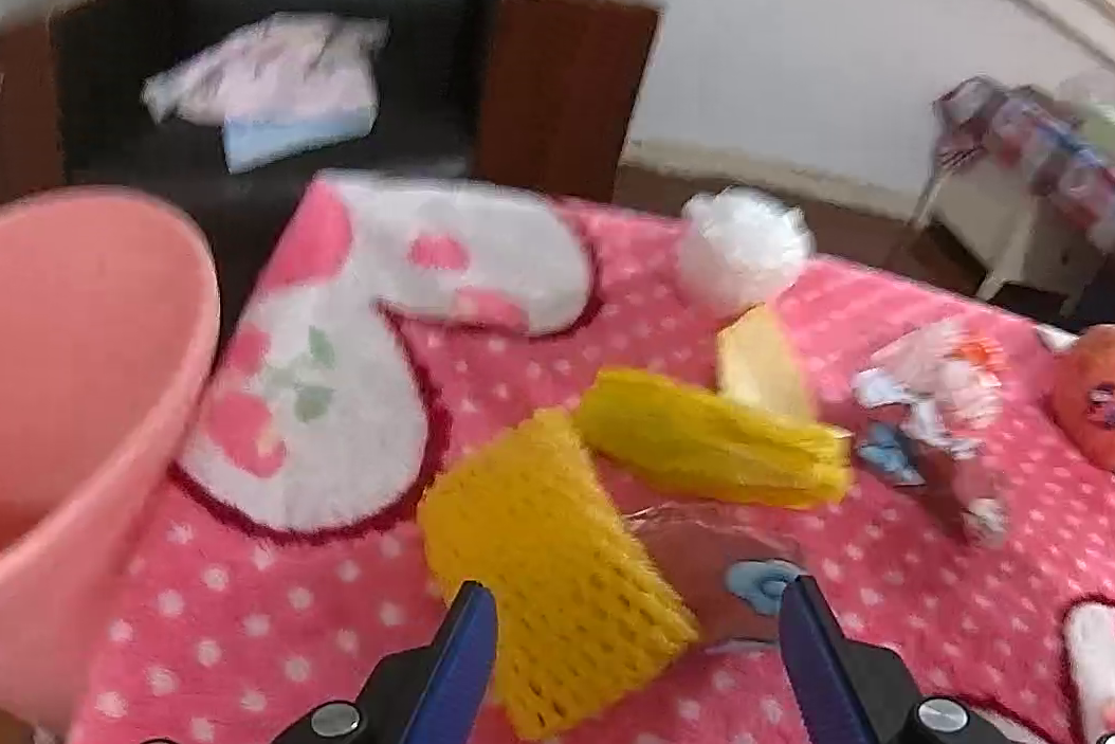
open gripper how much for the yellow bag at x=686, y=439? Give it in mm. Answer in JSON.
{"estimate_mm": 36}
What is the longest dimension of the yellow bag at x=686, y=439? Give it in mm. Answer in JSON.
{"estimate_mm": 97}
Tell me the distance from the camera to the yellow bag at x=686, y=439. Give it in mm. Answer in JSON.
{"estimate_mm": 221}
